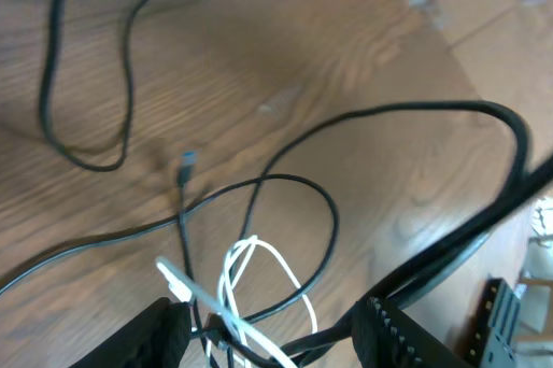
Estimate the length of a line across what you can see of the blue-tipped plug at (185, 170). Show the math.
Actual span ≈ 3.8 cm
Edge pixels: (182, 188), (190, 152)
Span in the image = √((190 - 182)² + (188 - 152)²) = 37 px
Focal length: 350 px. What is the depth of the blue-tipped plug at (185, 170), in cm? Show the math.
Depth = focal length × actual span / span in the image = 350 × 3.8 / 37 = 35.9 cm
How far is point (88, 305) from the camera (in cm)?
26.7
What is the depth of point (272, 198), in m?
0.388
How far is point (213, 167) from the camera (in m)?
0.360
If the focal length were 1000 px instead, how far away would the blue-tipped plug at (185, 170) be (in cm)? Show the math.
Depth = focal length × actual span / span in the image = 1000 × 3.8 / 37 = 102.7 cm
